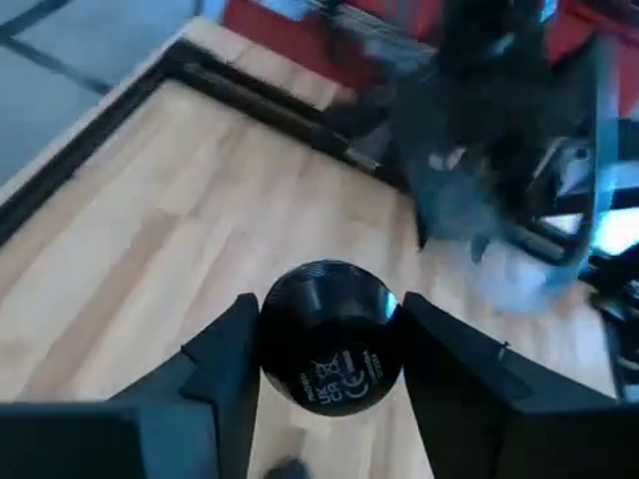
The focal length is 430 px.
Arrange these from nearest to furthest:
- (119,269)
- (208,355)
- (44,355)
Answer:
1. (208,355)
2. (44,355)
3. (119,269)

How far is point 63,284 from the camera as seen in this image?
400mm

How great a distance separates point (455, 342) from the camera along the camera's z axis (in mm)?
80

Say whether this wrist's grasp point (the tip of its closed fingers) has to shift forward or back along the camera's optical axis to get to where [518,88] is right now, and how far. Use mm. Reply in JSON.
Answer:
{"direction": "forward", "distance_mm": 136}

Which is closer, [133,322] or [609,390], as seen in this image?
[133,322]

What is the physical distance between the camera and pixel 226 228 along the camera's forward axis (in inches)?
20.11

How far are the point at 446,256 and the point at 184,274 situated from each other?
0.369 metres

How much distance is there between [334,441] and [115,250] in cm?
29.5

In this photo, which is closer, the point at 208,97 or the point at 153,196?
the point at 153,196

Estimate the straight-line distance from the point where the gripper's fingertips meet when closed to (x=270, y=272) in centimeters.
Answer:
39.4

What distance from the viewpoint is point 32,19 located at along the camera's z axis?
1789mm

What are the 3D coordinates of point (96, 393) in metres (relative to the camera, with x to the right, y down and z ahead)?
(-0.191, 0.132, 0.355)

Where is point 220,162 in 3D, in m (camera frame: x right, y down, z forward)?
(-0.133, -0.102, 0.569)

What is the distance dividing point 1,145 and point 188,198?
1265 mm

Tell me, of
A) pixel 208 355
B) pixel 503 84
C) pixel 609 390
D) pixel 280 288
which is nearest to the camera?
pixel 208 355

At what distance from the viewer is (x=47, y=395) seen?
0.339 metres

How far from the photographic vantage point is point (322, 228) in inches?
22.38

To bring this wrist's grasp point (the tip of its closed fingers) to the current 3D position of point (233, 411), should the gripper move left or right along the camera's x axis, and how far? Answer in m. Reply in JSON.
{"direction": "left", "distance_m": 0.019}

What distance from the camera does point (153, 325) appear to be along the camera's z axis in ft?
1.350

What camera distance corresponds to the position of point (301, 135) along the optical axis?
65.1cm

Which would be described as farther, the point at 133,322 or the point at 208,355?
the point at 133,322

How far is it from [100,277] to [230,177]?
0.213 meters

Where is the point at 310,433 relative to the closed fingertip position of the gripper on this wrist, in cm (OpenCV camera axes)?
(-1.2, 16.5, 30.0)

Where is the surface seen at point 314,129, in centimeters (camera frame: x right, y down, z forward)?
(-0.8, -16.6, 65.5)

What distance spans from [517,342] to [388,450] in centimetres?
24.8

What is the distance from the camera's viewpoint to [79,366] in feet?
1.189

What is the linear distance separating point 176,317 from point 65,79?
1.689 meters
